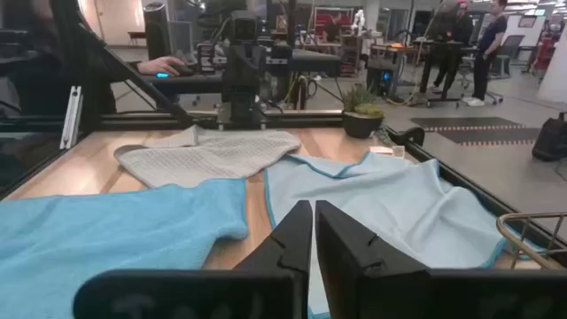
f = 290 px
- Which one is more in the foreground, the surface at (133, 221) or the surface at (431, 121)?
= surface at (133, 221)
- Which one is more in the foreground, the surface at (519, 49) or the surface at (523, 148)?
= surface at (523, 148)
- Which one is more in the foreground, the surface at (229, 86) or the surface at (467, 143)?
= surface at (229, 86)
- Estimate, in the real 3D scene, the distance from the surface at (221, 113) to the surface at (229, 86). Give it in centimetres. Digits only.
= 8
- Between the surface at (523, 148) and the surface at (431, 121), how far is it? Give it in centimetres. Digits only.
= 107
- Looking at this photo, what's the depth of the surface at (221, 113)? Give it in centimetres. Digits only.
= 74
